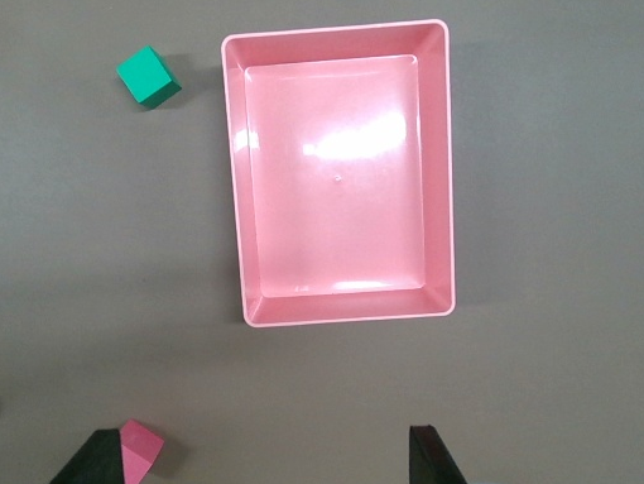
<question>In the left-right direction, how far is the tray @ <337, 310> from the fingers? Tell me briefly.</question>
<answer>The lateral move that lines the hand up with the tray @ <337, 310> is 6.3 centimeters right.</answer>
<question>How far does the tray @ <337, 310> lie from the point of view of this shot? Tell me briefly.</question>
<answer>The z-distance from the camera to the tray @ <337, 310> is 59.7 centimeters.</answer>
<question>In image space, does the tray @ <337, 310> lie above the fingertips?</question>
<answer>Yes.</answer>
